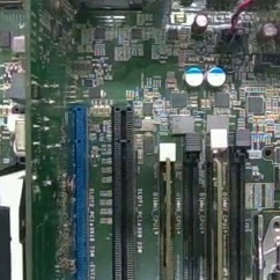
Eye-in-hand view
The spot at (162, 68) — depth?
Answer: 20.0 cm.
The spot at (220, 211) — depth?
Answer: 19.7 cm.
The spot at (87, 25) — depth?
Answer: 20.2 cm.
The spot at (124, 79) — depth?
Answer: 20.1 cm.
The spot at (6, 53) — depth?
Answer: 20.4 cm.
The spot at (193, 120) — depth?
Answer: 19.6 cm.
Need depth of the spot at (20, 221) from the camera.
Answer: 13.5 cm.
